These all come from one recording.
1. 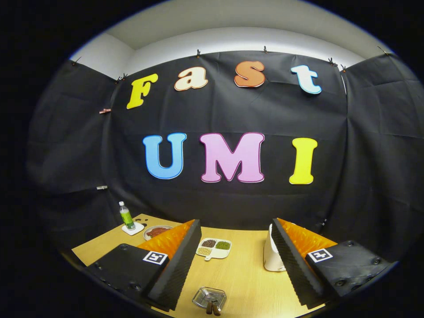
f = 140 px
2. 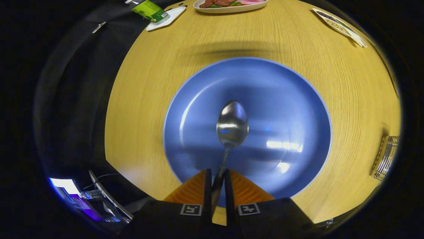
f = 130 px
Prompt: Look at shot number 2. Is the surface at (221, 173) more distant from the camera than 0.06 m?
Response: Yes

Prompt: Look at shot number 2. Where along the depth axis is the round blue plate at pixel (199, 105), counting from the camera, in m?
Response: 0.18

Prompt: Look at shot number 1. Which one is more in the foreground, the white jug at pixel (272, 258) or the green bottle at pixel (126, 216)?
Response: white jug

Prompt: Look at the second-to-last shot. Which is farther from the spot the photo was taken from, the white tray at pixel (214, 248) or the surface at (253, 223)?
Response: surface at (253, 223)

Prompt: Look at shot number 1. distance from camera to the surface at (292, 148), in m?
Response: 0.69

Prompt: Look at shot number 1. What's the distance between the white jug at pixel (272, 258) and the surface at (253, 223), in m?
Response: 0.44

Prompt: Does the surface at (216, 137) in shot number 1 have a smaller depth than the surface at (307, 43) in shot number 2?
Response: No

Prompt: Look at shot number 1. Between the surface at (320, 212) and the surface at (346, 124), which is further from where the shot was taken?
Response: surface at (320, 212)

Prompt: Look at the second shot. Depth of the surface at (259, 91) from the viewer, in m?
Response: 0.15

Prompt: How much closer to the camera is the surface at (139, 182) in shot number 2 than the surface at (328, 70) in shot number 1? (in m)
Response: 0.31

